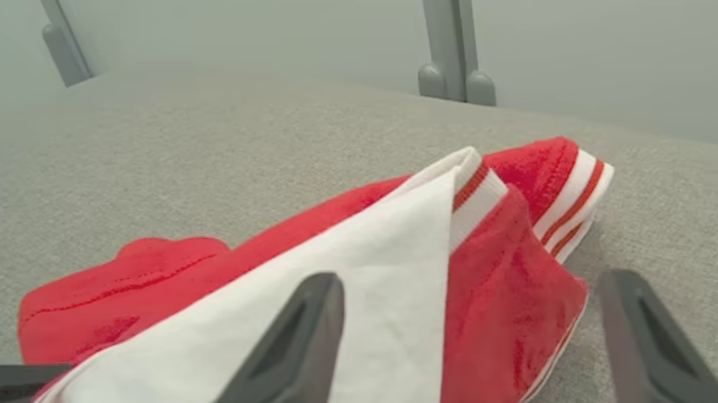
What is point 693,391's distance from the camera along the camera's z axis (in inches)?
2.90

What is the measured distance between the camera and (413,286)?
0.538ft

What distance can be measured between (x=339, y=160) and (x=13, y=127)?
31.8cm

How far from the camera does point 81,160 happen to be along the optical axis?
466mm

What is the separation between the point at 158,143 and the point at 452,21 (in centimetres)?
41.2

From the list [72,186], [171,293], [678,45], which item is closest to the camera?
[171,293]

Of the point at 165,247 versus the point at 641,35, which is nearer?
the point at 165,247

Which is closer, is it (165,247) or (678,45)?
(165,247)

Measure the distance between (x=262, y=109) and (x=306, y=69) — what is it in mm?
469

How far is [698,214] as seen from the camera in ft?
0.95

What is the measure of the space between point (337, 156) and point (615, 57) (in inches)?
15.34

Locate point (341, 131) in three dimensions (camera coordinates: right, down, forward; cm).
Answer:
(-1.0, -4.5, 43.0)

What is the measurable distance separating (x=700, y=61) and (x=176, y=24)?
0.79 metres

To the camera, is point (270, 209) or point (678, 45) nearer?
point (270, 209)

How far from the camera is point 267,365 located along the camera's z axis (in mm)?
88

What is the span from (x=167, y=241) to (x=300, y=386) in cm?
25.3

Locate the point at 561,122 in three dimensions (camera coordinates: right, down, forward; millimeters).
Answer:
(127, -50, 401)

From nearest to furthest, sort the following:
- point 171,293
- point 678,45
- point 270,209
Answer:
point 171,293 < point 270,209 < point 678,45

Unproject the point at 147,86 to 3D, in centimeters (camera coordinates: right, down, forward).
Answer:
(-17.5, -9.6, 58.0)

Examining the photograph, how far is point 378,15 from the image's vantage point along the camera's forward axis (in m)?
0.82

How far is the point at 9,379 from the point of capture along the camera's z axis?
19.7 cm

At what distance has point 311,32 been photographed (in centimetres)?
89.9

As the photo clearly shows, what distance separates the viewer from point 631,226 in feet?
0.94
